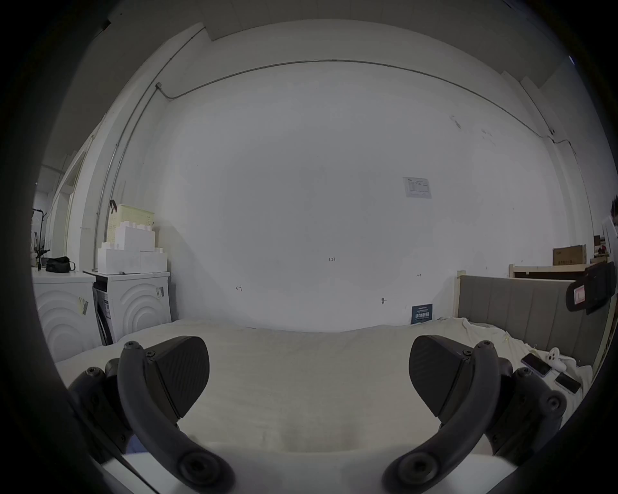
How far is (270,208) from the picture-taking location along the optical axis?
4.039 feet

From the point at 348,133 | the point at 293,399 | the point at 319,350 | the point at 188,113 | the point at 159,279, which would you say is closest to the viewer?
the point at 293,399

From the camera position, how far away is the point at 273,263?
1.197 meters

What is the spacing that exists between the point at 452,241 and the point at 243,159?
1748 millimetres

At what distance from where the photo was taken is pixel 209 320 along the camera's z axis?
116.5cm

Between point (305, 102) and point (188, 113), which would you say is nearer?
point (305, 102)

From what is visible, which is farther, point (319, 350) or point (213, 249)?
point (213, 249)

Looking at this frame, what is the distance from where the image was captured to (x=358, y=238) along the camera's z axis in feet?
3.831

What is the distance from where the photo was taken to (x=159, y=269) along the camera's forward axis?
1.082 meters

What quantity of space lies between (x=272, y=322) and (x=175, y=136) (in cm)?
214.5

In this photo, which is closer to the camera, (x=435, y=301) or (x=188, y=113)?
(x=435, y=301)

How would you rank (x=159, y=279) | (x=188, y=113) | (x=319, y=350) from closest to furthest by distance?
(x=319, y=350)
(x=159, y=279)
(x=188, y=113)

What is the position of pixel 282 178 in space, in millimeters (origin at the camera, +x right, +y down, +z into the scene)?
(-194, -499, 1242)

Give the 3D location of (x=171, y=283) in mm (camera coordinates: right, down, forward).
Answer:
(-1187, 311, 1255)

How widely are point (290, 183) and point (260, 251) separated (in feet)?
1.688

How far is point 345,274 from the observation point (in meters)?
1.154

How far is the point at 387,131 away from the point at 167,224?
205.3 cm

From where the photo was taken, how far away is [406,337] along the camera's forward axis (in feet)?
2.766

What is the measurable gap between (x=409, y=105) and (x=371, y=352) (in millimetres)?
2024

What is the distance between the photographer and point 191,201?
1298 millimetres

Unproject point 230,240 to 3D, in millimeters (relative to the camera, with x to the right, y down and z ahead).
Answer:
(-570, -50, 1237)

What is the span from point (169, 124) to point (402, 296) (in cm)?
300.1

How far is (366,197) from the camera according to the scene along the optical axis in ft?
3.888
